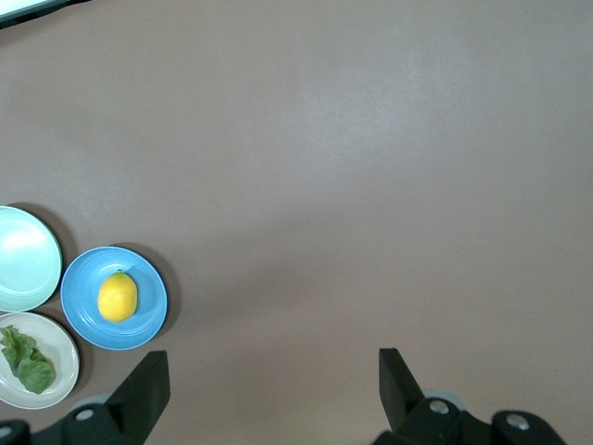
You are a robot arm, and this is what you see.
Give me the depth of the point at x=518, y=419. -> approximately 95 mm
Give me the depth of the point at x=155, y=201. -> approximately 644 mm
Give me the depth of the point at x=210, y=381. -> approximately 698 mm
